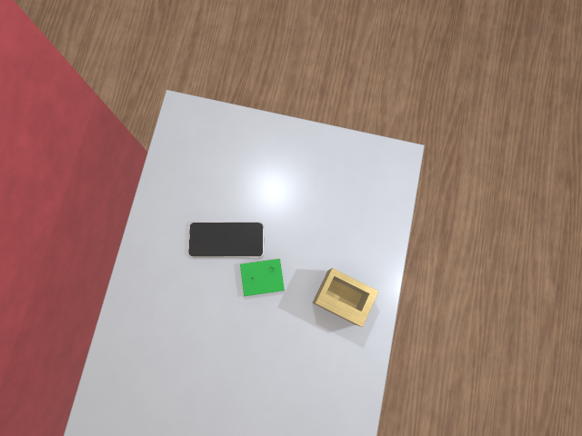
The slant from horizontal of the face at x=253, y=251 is 0°.
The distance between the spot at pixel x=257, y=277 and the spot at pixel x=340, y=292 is 17 cm.
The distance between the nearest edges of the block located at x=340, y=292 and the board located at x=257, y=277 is 6 cm.
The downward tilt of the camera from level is 79°.
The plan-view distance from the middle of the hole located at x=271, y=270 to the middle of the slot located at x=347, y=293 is 15 cm.
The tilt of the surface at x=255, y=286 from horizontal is 0°.
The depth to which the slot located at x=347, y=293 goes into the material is 7 cm.
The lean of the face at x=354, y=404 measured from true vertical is 90°.
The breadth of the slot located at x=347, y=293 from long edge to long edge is 4 cm.
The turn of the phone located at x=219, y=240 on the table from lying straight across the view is 0°.
